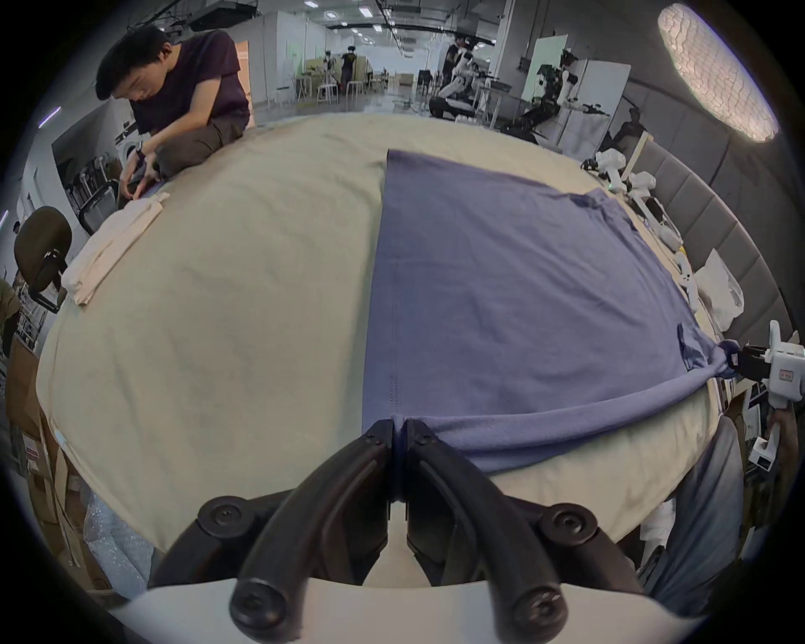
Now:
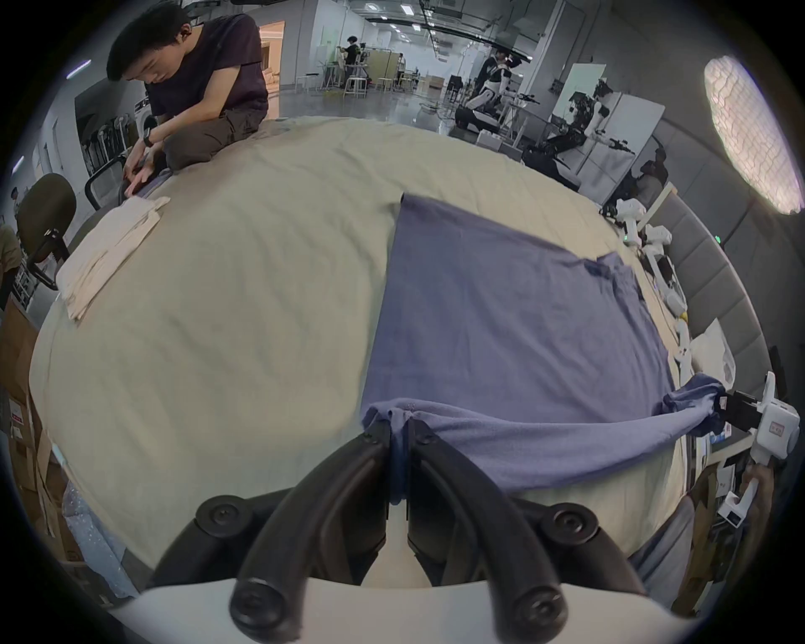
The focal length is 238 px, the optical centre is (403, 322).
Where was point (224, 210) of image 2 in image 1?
[225, 189]
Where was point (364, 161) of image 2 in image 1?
[349, 138]
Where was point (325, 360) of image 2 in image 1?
[333, 266]
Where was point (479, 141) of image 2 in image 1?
[455, 122]
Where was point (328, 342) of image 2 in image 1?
[335, 253]
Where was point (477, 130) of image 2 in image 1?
[452, 116]
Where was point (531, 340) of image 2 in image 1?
[530, 245]
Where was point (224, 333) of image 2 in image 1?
[233, 265]
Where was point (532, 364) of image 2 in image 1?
[536, 263]
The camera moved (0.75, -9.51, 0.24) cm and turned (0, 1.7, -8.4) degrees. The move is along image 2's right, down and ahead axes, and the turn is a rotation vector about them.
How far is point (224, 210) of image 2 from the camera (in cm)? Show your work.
Match in image 1: (225, 189)
Lens distortion: too large to triangulate
Depth ≈ 28.0 cm
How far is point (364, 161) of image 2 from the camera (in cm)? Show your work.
Match in image 1: (349, 138)
Lens distortion: too large to triangulate
Depth ≈ 42.8 cm
